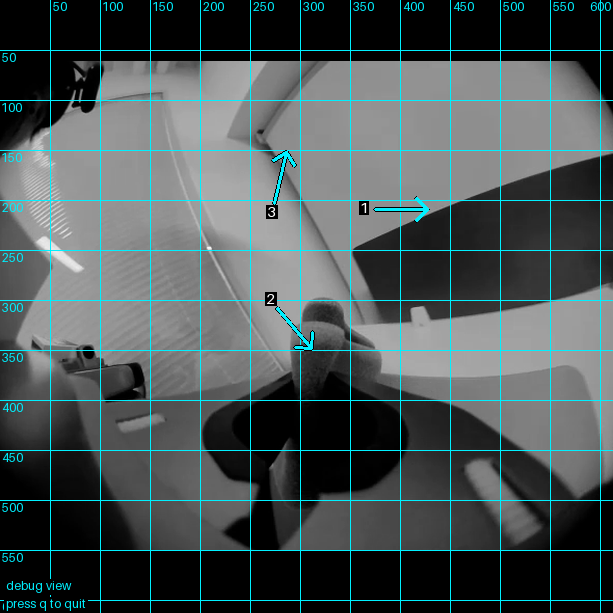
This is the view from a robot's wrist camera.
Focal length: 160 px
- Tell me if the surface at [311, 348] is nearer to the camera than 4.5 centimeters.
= no
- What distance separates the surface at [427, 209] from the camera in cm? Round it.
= 35
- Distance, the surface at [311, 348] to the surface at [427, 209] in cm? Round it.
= 54
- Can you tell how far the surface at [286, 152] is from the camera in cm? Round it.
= 52
